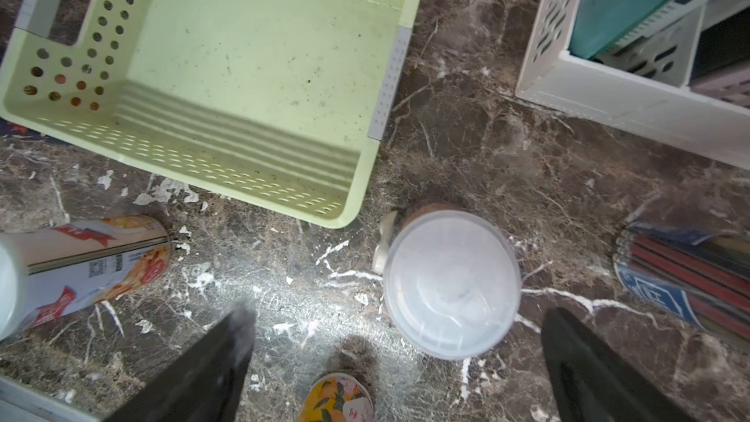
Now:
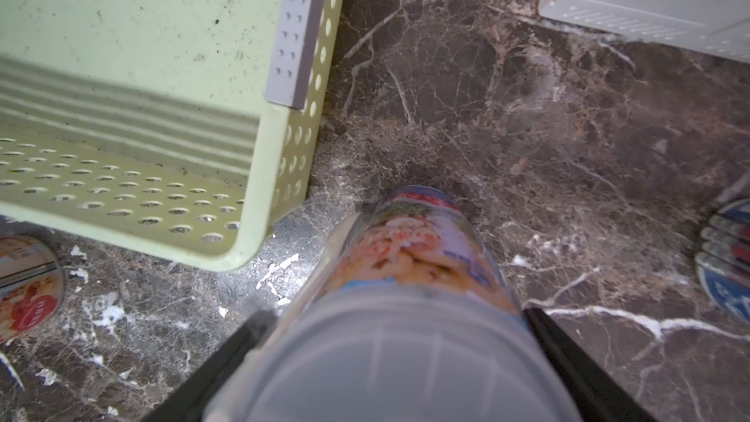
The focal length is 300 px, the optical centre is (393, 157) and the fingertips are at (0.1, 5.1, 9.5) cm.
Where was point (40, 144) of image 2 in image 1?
[173, 149]
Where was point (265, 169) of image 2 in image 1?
[364, 173]
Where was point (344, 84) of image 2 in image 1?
[389, 128]
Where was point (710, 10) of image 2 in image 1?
[607, 106]
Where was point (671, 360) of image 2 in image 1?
[600, 329]
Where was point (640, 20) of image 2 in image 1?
[573, 106]
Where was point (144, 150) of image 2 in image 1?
[247, 161]
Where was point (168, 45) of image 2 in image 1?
[274, 93]
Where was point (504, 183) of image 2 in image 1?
[491, 200]
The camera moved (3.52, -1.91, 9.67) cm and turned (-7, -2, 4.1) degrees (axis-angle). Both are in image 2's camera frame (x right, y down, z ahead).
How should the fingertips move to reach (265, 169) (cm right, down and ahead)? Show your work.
Same point in image 1: (364, 173)
Lens distortion: small
Corrected for the turn = (364, 173) rotated by (7, 2, -4.1) degrees = (374, 138)
Shift in x = 374 - 265 = 109 px
Pixels from centre = 374 - 393 = -19 px
Depth = (focal length * move right - pixels from centre * move ahead) / shift = (300 * 3.52 - (-19) * 9.67) / 109 = (1056 - (-183.73)) / 109 = 1239.73 / 109 = 11.4 cm
Right of the camera = (x - centre x) * depth / focal length = (265 - 393) * 11.4 / 300 = -4.9 cm
Down from the camera = (y - centre y) * depth / focal length = (169 - 157) * 11.4 / 300 = 0.5 cm
From the fingertips = (right, down, depth) - fingertips = (-4.9, 0.5, 11.4) - (0.1, 5.1, 9.5) = (-5.0, -4.6, 1.9) cm
Between the fingers? no
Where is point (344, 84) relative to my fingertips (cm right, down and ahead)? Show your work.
Same point in image 1: (389, 128)
Lens distortion: small
Corrected for the turn = (389, 128) rotated by (7, 2, -4.1) degrees = (396, 90)
Shift in x = 396 - 344 = 52 px
Pixels from centre = 396 - 393 = 3 px
Depth = (focal length * move right - pixels from centre * move ahead) / shift = (300 * 3.52 - 3 * 9.67) / 52 = (1056 - 29.01) / 52 = 1026.99 / 52 = 19.7 cm
Right of the camera ~ -3.2 cm
Down from the camera ~ -4.5 cm
From the fingertips = (right, down, depth) - fingertips = (-3.2, -4.5, 19.7) - (0.1, 5.1, 9.5) = (-3.3, -9.6, 10.2) cm
Between the fingers? no
